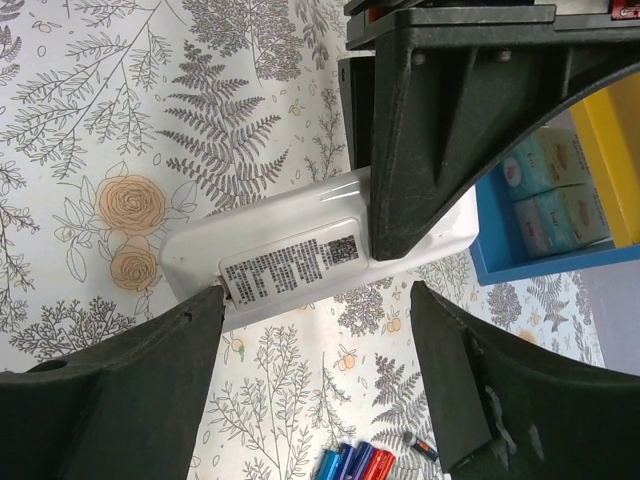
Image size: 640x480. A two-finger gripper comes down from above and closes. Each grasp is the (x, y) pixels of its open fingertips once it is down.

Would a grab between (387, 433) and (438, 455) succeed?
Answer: Yes

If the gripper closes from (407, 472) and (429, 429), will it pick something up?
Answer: Yes

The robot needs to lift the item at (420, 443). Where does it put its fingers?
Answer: [[407, 463], [420, 426]]

